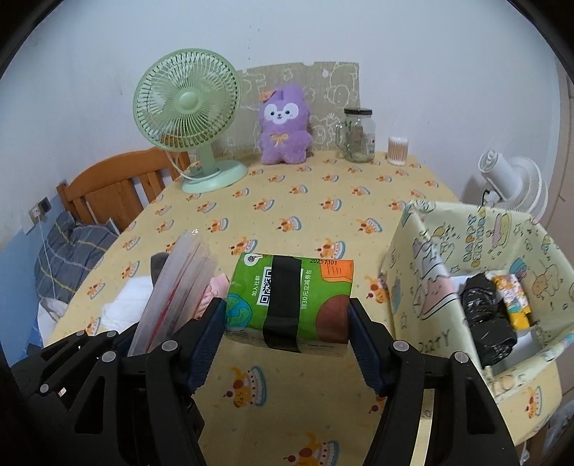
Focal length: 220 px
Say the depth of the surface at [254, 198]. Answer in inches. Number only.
15.8
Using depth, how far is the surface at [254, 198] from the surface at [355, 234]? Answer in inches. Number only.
8.0
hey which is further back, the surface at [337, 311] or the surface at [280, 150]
surface at [280, 150]
